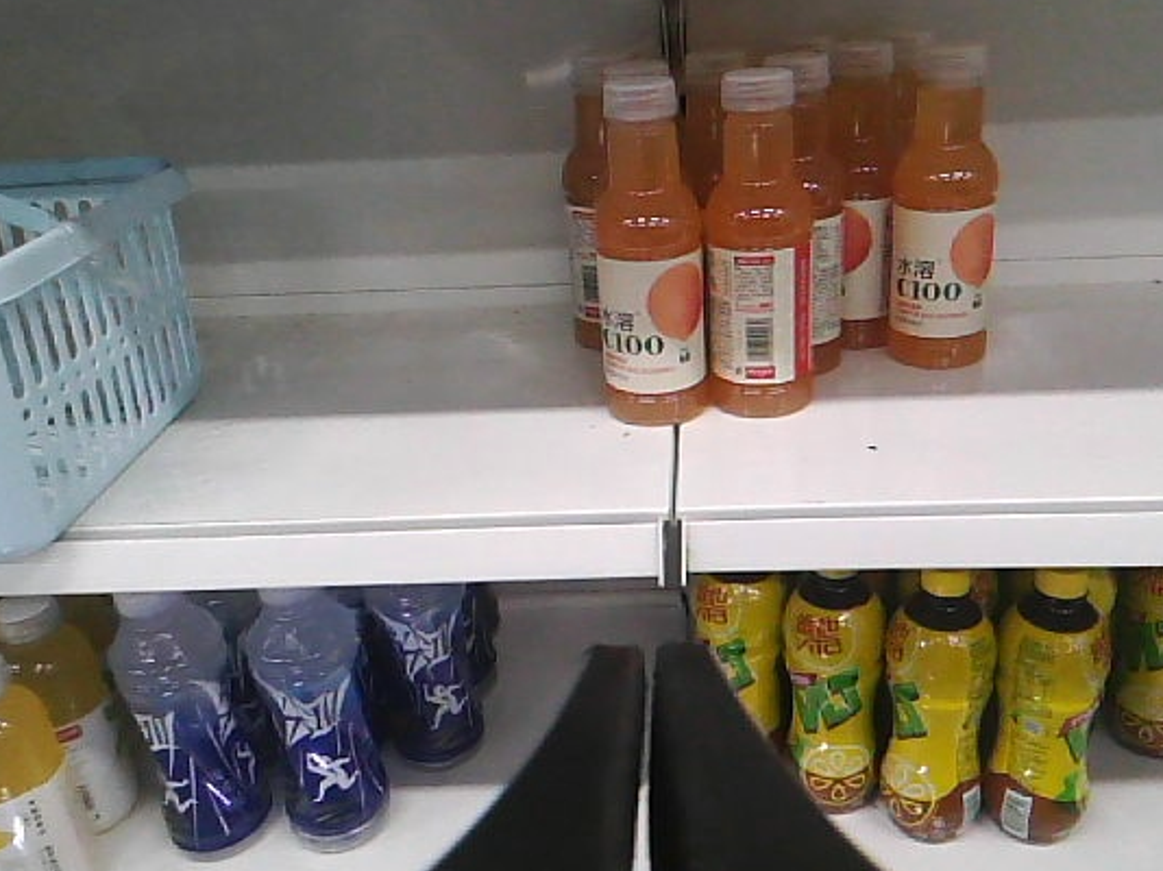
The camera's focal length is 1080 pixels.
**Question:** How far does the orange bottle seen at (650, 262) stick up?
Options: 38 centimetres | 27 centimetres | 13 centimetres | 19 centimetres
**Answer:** 19 centimetres

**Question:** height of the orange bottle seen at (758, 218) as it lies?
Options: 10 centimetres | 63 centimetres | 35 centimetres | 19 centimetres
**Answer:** 19 centimetres

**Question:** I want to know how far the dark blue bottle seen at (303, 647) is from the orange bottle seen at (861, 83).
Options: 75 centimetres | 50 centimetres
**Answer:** 50 centimetres

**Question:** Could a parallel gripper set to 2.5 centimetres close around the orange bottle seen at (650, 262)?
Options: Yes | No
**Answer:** No

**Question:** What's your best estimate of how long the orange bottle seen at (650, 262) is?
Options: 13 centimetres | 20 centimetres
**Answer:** 20 centimetres

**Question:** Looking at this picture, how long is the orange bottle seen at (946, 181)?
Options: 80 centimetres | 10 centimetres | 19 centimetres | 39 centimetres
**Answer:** 19 centimetres

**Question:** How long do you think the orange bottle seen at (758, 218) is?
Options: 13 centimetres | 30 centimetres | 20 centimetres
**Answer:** 20 centimetres

